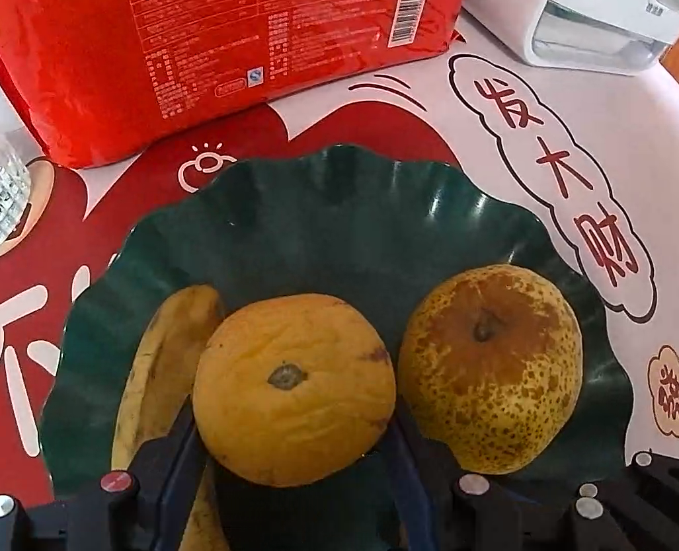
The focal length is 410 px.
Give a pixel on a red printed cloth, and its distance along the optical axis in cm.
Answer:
(576, 213), 21.2 cm

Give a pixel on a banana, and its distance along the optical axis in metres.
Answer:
[166,384], 0.114 metres

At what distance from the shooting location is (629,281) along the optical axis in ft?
0.650

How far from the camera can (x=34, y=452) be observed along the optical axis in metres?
0.124

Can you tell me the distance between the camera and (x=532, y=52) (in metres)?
0.255

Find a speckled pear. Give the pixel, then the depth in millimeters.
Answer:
[490,365], 106 millimeters

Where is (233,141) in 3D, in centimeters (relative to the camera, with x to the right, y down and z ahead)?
(-5.4, -7.1, 20.1)

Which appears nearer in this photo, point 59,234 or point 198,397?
point 198,397

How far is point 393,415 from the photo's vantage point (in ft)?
0.333

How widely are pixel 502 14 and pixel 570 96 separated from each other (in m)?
0.083

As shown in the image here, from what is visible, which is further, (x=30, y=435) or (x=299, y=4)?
(x=299, y=4)

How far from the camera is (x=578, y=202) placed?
0.216m

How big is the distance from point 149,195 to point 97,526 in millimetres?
162

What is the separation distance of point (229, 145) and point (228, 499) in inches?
6.57

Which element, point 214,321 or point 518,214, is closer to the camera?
point 214,321

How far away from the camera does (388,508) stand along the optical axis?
131 millimetres

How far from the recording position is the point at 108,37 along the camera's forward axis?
12.0cm

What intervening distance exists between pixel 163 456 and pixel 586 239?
9.12 inches

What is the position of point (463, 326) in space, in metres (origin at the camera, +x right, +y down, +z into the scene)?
(0.037, 0.014, 0.116)

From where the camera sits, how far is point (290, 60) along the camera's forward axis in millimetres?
188

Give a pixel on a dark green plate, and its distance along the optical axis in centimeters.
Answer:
(332, 205), 16.6 centimeters
